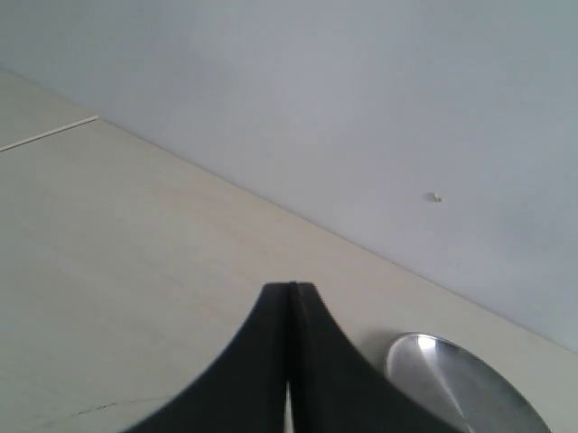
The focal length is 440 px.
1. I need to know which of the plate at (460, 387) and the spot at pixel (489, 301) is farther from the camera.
the spot at pixel (489, 301)
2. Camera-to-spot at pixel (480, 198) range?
roughly 61.3cm
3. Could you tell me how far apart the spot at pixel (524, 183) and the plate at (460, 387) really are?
roughly 27.5cm
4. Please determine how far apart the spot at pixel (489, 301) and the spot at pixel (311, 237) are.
roughly 28.9cm
